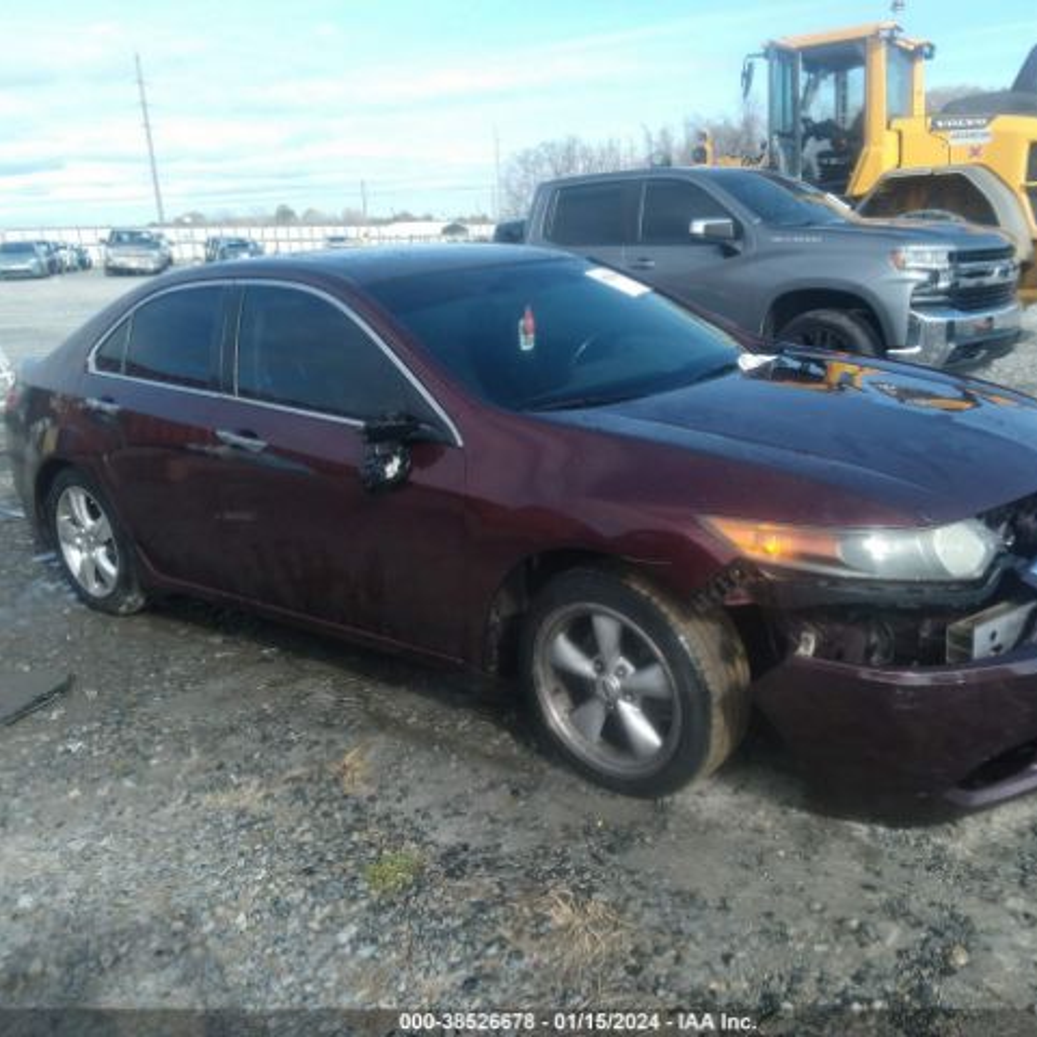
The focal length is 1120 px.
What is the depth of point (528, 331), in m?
3.886
